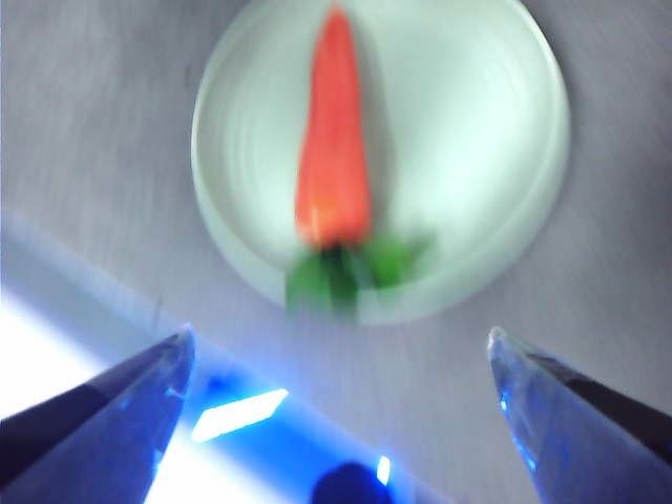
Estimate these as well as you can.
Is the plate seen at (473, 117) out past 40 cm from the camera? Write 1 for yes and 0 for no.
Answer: 0
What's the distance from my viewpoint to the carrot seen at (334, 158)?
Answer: 24.4 cm.
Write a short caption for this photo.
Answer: Toy carrot on a pale plate
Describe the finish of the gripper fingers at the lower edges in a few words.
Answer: shiny, with blue reflections
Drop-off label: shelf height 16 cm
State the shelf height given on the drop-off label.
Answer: 16 cm
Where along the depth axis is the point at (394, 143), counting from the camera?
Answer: 27.0 cm.
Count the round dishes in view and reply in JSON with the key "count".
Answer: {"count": 1}
